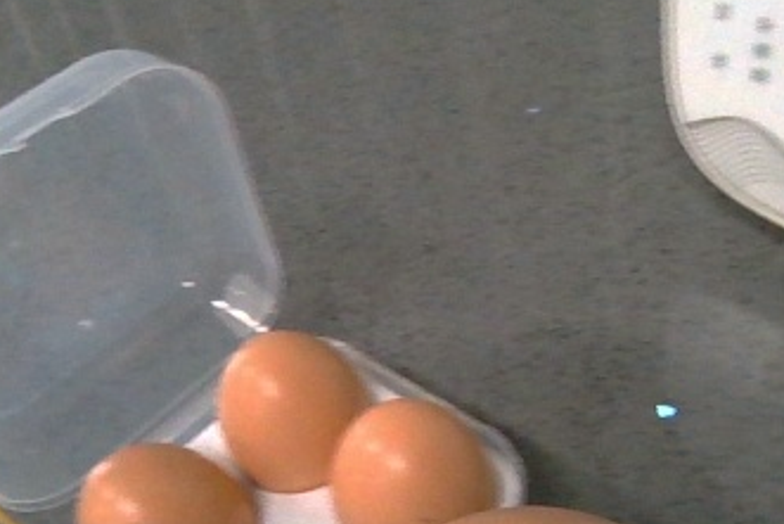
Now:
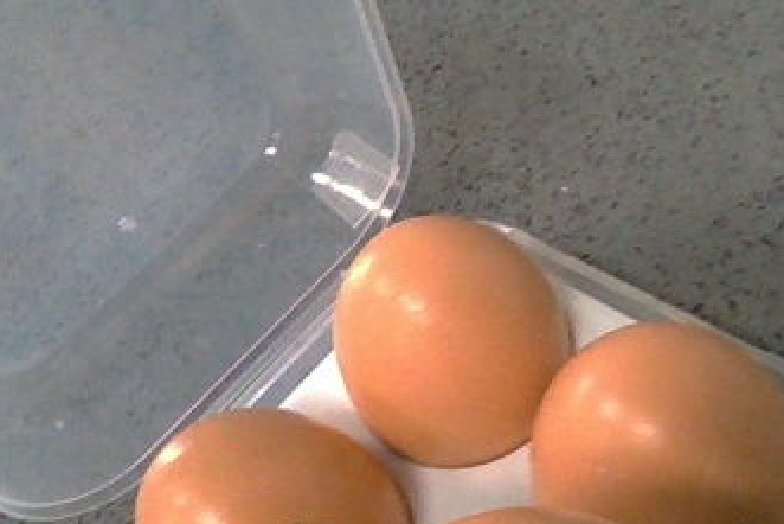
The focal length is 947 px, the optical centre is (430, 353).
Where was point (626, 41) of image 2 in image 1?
[455, 222]
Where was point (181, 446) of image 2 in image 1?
[111, 463]
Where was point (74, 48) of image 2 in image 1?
[71, 217]
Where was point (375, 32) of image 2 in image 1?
[257, 216]
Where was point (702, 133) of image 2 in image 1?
[496, 290]
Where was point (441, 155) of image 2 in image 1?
[316, 294]
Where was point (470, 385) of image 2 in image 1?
[299, 436]
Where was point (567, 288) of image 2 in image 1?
[371, 382]
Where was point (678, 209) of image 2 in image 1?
[473, 340]
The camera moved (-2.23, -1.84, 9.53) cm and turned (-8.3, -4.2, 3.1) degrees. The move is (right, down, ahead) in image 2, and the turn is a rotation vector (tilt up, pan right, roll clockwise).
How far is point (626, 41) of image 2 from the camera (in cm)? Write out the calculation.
Match in image 1: (455, 222)
Lens distortion: small
With the camera's turn undone = (455, 222) rotated by (8.3, 4.2, -3.1) degrees = (516, 74)
Parallax in x = 516 - 626 = -110 px
Pixels from centre = 516 - 430 = 86 px
Depth = (focal length * move right - pixels from centre * move ahead) / parallax = (947 * (-2.23) - 86 * 9.53) / (-110) = (-2111.81 - 819.58) / (-110) = -2931.39 / (-110) = 26.6 cm
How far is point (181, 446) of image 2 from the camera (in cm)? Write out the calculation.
Match in image 1: (111, 463)
Lens distortion: small
With the camera's turn undone = (111, 463) rotated by (8.3, 4.2, -3.1) degrees = (191, 339)
Parallax in y = 339 - 446 = -107 px
Pixels from centre = 339 - 353 = -14 px
Depth = (focal length * move down - pixels from centre * move ahead) / parallax = (947 * (-1.84) - (-14) * 9.53) / (-107) = (-1742.48 - (-133.42)) / (-107) = -1609.06 / (-107) = 15.0 cm
